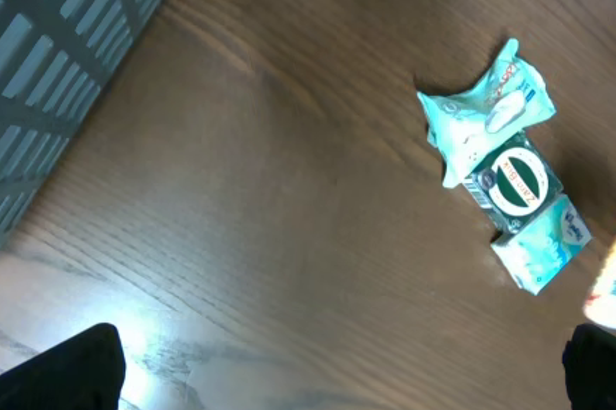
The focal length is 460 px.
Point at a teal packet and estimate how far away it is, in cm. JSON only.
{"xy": [475, 117], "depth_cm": 35.1}
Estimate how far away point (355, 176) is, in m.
0.368
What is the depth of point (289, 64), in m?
0.355
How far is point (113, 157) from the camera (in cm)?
32.5
